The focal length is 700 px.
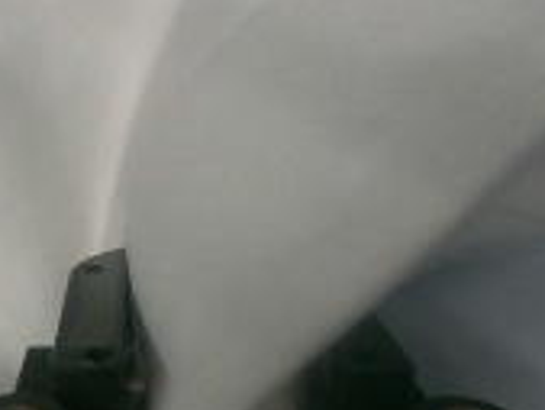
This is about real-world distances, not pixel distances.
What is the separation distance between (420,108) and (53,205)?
0.049 metres

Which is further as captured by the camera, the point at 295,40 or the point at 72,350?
the point at 295,40

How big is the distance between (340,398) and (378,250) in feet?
0.059

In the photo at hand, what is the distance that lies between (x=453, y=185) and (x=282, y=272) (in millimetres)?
21

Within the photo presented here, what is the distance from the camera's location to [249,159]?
89 mm

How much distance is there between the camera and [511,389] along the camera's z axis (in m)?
0.114

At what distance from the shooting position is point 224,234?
84 mm

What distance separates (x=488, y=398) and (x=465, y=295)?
2.1cm

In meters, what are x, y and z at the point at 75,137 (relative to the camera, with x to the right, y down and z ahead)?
(-0.028, -0.010, 0.099)

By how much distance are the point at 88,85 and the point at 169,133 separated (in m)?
0.017

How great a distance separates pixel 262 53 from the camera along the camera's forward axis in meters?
0.096

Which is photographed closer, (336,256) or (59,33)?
(336,256)

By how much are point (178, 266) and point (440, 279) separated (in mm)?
40

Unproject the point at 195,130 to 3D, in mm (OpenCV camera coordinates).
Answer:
(-10, -10, 94)

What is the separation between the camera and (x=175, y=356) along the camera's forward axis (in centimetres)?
7.8

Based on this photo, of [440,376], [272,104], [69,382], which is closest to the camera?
[69,382]

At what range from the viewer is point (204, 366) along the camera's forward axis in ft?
0.251

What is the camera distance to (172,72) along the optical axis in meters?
0.101

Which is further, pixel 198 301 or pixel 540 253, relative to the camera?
pixel 540 253

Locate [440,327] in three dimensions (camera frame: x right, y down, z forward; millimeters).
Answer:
(22, 17, 101)

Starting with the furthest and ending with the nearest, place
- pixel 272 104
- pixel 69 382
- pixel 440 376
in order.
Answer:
pixel 440 376 → pixel 272 104 → pixel 69 382

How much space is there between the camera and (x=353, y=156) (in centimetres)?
8.6

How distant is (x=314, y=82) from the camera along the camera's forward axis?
92mm
